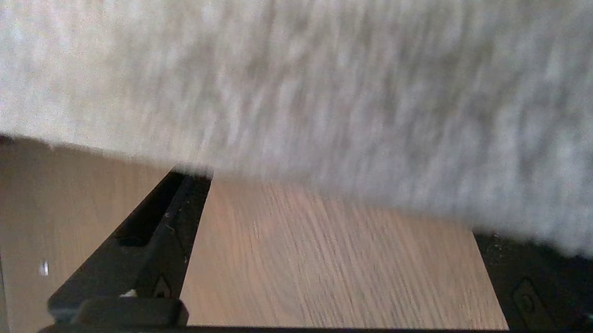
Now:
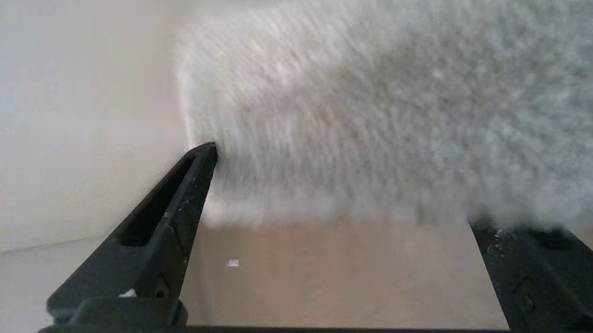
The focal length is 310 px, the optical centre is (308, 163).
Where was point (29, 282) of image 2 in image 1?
out of view
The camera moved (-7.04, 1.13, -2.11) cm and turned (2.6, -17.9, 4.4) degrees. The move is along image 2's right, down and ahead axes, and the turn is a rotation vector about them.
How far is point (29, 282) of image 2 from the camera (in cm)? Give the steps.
In image 1: out of view, so can't triangulate
Depth ≈ 43.3 cm
